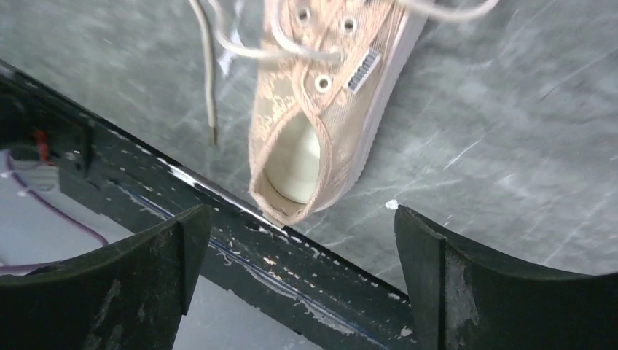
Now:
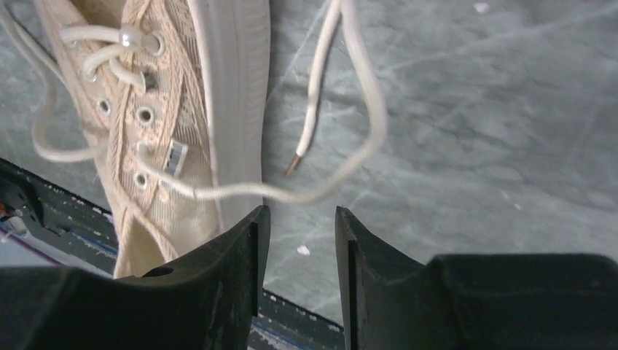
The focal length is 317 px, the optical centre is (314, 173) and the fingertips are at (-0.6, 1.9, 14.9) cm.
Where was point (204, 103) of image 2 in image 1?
[399, 24]
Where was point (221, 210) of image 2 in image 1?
[363, 135]
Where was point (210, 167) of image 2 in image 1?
[377, 89]
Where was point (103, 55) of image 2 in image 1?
out of view
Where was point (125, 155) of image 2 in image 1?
[316, 59]
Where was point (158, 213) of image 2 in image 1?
[331, 115]
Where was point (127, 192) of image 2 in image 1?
[307, 92]
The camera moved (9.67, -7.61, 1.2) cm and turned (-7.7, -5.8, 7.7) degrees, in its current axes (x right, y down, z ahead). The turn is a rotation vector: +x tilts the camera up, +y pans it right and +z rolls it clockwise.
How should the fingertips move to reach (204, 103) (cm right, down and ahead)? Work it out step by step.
In image 1: (399, 24)
Lens distortion: small
With the camera's turn undone = (399, 24) rotated by (7.7, 5.8, -7.7) degrees = (416, -52)
Parallax in x = 416 - 204 = 212 px
Pixels from centre = 416 - 314 = 102 px
Depth = (focal length * move right - pixels from centre * move ahead) / parallax = (317 * 9.67 - 102 * 1.2) / 212 = (3065.39 - 122.4) / 212 = 2942.99 / 212 = 13.9 cm
Right of the camera = (x - centre x) * depth / focal length = (204 - 314) * 13.9 / 317 = -4.8 cm
Down from the camera = (y - centre y) * depth / focal length = (103 - 173) * 13.9 / 317 = -3.1 cm
From the fingertips = (right, down, depth) - fingertips = (-4.8, -3.1, 13.9) - (-0.6, 1.9, 14.9) = (-4.2, -5.0, -1.0) cm
Is that point where the fingertips would close? no
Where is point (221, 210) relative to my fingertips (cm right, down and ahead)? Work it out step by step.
In image 1: (363, 135)
Lens distortion: small
With the camera's turn undone = (363, 135) rotated by (7.7, 5.8, -7.7) degrees = (389, 81)
Parallax in x = 389 - 221 = 168 px
Pixels from centre = 389 - 314 = 75 px
Depth = (focal length * move right - pixels from centre * move ahead) / parallax = (317 * 9.67 - 75 * 1.2) / 168 = (3065.39 - 90) / 168 = 2975.39 / 168 = 17.7 cm
Right of the camera = (x - centre x) * depth / focal length = (221 - 314) * 17.7 / 317 = -5.2 cm
Down from the camera = (y - centre y) * depth / focal length = (210 - 173) * 17.7 / 317 = 2.1 cm
From the fingertips = (right, down, depth) - fingertips = (-5.2, 2.1, 17.7) - (-0.6, 1.9, 14.9) = (-4.6, 0.2, 2.8) cm
Is that point where the fingertips would close? no
